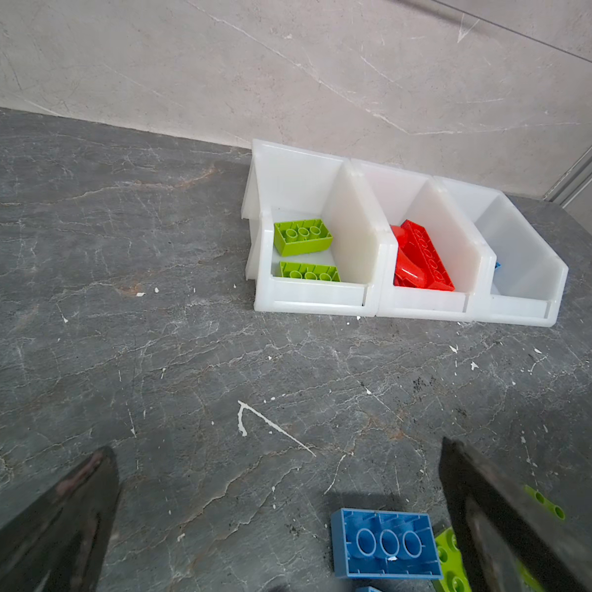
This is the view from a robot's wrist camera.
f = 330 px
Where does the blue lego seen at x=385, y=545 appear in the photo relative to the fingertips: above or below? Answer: below
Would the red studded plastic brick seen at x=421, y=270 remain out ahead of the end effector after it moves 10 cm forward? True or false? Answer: true
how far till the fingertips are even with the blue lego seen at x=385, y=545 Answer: 5.7 cm
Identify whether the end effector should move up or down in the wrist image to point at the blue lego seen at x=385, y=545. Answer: down
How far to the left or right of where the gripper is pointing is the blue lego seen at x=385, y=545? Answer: right 6.7 cm
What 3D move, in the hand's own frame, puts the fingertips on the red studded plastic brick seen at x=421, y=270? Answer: right 15.2 cm, down 6.3 cm, forward 26.3 cm
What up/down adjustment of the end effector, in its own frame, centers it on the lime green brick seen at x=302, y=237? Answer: down 3.6 cm
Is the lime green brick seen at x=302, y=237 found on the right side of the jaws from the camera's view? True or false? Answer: true
